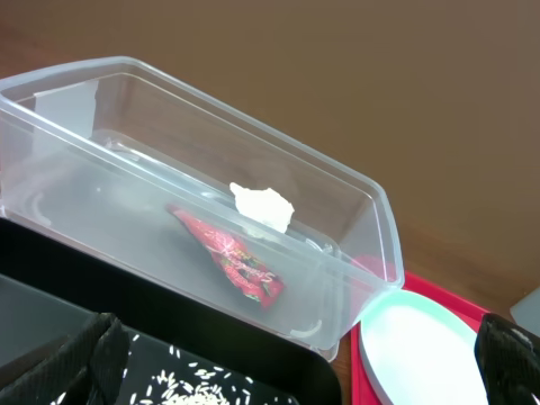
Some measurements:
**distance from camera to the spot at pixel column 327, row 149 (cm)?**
60.4 centimetres

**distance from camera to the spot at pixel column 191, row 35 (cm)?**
55.6 centimetres

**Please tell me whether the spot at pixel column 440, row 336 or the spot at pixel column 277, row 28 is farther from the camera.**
the spot at pixel column 277, row 28

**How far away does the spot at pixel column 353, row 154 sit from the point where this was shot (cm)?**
60.2 centimetres

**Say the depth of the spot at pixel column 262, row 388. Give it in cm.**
26.5 centimetres

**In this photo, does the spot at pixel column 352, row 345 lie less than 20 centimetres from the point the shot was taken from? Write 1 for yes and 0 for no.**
0

